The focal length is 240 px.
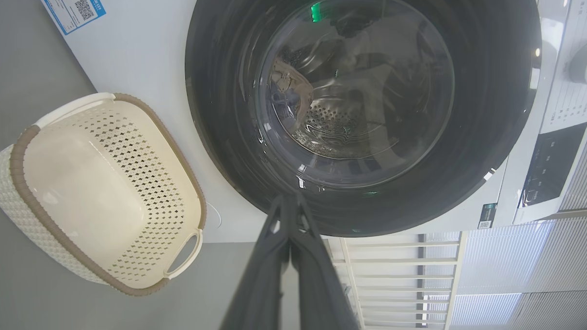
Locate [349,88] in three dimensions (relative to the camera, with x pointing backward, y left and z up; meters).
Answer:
(-0.380, -0.091, 0.124)

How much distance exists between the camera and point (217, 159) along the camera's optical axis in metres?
0.402

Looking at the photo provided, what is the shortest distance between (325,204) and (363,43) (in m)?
0.268

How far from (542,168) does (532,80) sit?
0.183 m

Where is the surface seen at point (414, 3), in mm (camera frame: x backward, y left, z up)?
(-277, -149, 200)

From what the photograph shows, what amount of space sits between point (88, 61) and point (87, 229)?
0.969 feet

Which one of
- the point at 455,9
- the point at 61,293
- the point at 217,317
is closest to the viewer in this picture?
the point at 455,9

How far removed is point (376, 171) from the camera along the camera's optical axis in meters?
0.409

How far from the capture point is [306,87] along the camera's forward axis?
39.2 cm

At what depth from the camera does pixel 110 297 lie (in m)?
0.414

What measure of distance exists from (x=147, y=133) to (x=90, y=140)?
0.333ft

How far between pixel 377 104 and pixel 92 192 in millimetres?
521

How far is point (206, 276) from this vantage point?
65.6 cm

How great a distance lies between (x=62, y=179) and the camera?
0.377 metres

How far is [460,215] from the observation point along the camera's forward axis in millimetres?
432

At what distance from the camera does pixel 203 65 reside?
1.085 feet

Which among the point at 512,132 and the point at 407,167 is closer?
the point at 512,132

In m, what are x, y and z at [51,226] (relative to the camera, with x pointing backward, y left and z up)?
(-0.259, 0.273, -0.069)

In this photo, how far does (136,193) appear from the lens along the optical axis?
19.35 inches

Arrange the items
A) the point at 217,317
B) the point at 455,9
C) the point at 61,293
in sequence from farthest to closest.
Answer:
the point at 217,317, the point at 61,293, the point at 455,9

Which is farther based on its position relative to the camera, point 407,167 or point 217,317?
point 217,317

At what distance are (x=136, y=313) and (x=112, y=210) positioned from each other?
0.205 m

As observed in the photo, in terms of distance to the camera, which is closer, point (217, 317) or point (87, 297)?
point (87, 297)
